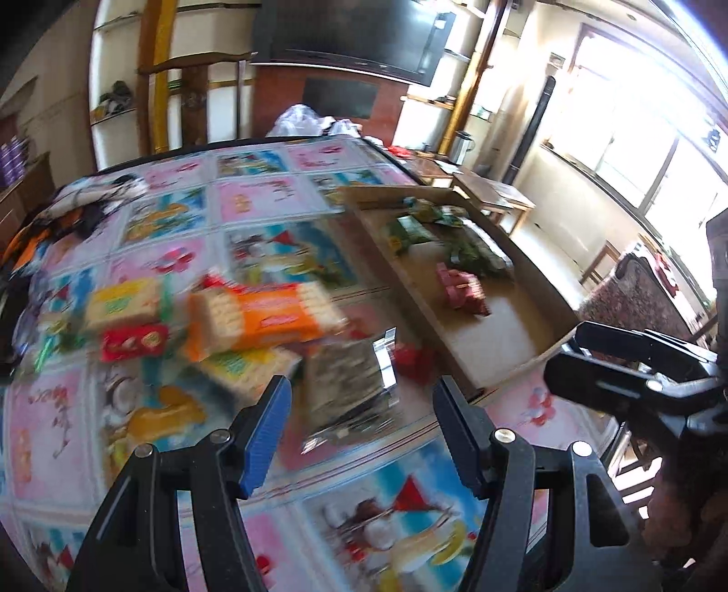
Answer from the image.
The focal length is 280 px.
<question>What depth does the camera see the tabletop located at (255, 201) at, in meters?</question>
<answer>0.360 m.</answer>
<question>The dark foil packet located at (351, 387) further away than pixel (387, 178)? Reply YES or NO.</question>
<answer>NO</answer>
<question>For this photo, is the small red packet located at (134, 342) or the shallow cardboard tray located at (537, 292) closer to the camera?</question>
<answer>The nearer one is the small red packet.</answer>
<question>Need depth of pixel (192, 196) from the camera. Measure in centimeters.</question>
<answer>Pixel (192, 196) sits about 34.2 cm away.</answer>
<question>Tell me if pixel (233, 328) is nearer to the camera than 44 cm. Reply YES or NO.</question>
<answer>YES</answer>
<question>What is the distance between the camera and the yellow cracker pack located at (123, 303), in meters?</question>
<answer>The camera is 0.186 m from the yellow cracker pack located at (123, 303).</answer>
